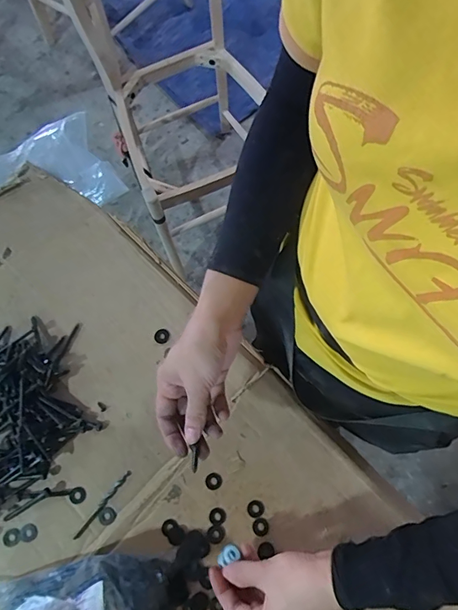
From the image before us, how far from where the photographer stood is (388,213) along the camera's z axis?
20.5cm

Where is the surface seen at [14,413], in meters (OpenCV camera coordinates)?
(-0.263, 0.133, 0.517)

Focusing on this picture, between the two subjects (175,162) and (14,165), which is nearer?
(14,165)

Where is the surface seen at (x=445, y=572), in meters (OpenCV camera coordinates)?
(0.162, 0.200, 0.317)

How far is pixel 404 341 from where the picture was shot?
0.873 feet

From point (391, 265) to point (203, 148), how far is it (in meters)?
1.499

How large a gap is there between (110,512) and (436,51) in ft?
1.733

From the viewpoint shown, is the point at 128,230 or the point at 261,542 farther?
the point at 128,230

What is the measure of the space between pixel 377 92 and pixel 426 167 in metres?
0.040

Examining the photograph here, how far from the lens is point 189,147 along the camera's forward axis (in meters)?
1.612

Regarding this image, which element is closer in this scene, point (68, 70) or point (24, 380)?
point (24, 380)

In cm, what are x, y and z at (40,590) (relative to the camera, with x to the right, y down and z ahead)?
(-20.1, 30.3, 44.9)

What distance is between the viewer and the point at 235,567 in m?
0.423

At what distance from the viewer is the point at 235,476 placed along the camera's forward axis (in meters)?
0.502

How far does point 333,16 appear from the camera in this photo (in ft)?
0.638

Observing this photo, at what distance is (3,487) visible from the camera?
0.512 metres

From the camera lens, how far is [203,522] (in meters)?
0.492

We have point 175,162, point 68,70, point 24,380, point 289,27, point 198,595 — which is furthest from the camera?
point 68,70

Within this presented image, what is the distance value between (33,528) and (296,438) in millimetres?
329

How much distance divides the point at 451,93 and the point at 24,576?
587 mm

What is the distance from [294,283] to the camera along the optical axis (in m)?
0.414

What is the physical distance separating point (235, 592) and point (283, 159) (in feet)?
1.372

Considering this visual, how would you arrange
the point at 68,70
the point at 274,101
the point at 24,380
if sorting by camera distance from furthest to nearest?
the point at 68,70 → the point at 24,380 → the point at 274,101
